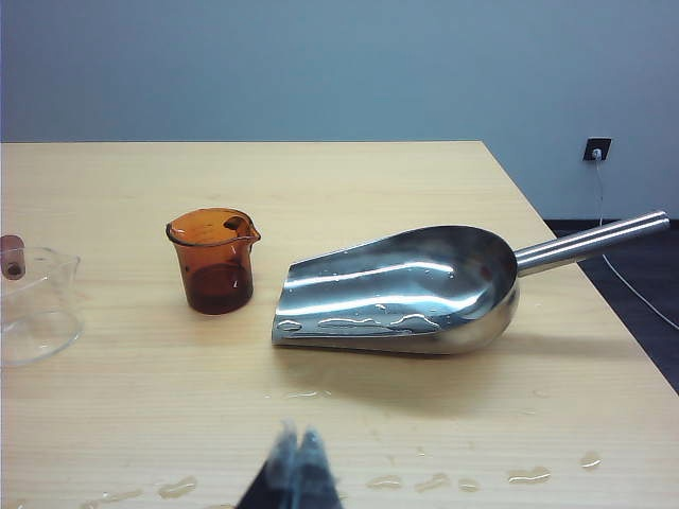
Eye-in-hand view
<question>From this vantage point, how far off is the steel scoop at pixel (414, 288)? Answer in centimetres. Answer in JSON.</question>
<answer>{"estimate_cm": 34.6}</answer>
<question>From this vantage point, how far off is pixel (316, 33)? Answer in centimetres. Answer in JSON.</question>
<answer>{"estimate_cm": 151.6}</answer>
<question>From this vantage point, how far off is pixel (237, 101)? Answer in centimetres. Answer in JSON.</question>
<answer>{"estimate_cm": 160.6}</answer>
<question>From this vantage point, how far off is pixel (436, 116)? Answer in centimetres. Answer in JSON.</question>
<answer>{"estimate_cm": 169.9}</answer>
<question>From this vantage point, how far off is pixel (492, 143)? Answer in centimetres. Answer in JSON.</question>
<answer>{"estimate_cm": 177.7}</answer>
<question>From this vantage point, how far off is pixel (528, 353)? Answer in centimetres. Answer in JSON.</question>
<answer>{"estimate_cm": 32.2}</answer>
